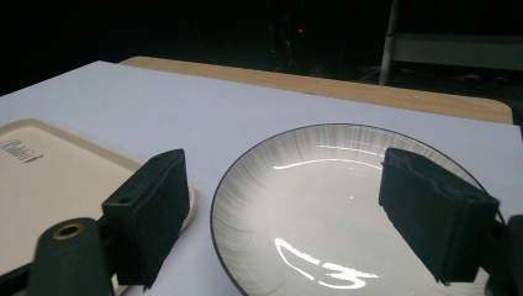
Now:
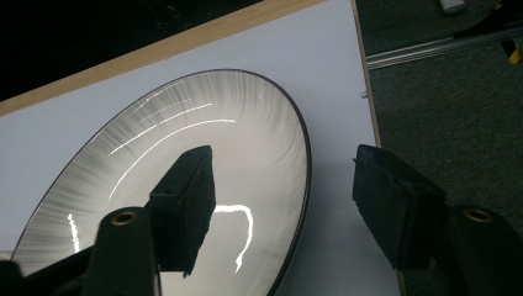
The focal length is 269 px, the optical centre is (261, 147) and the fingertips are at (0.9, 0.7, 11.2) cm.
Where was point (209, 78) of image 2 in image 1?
[395, 138]
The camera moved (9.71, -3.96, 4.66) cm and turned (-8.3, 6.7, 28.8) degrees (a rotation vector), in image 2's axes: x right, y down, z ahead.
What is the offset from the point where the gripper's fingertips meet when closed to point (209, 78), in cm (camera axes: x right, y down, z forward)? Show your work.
Same point in image 1: (395, 138)
Lens distortion: small
Without the rotation = (395, 138) rotated by (8.3, -6.7, -28.8) degrees = (333, 46)
Disparity in x = 333 − 209 = 124 px
Pixels from centre = 333 − 261 = 72 px
Depth = (focal length × move right − pixels from centre × move ahead) ÷ disparity = (269 × 9.71 − 72 × 4.66) ÷ 124 = (2611.99 − 335.52) ÷ 124 = 2276.47 ÷ 124 = 18.4 cm
Right of the camera = (x − centre x) × depth ÷ focal length = (209 − 261) × 18.4 ÷ 269 = -3.6 cm
Down from the camera = (y − centre y) × depth ÷ focal length = (78 − 147) × 18.4 ÷ 269 = -4.7 cm
From the fingertips = (right, down, depth) − fingertips = (-3.6, -4.7, 18.4) − (0.9, 0.7, 11.2) = (-4.5, -5.4, 7.2) cm
Between the fingers? no
